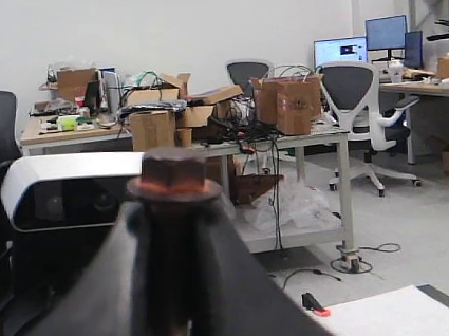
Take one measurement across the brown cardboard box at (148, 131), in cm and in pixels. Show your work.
True span ≈ 18.3 cm
Opposite edges: (131, 133), (175, 129)
Apparent span = √((175 - 131)² + (133 - 129)²) = 44 px
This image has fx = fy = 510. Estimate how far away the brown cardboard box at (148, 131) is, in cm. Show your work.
Distance from the camera = focal length × true span / apparent span = 510 × 18.3 / 44 = 212.1 cm
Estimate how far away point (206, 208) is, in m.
0.105
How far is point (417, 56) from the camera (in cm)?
373.2
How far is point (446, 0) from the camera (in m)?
4.391
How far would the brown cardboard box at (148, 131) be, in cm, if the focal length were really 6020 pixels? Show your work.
Distance from the camera = focal length × true span / apparent span = 6020 × 18.3 / 44 = 2503.8 cm
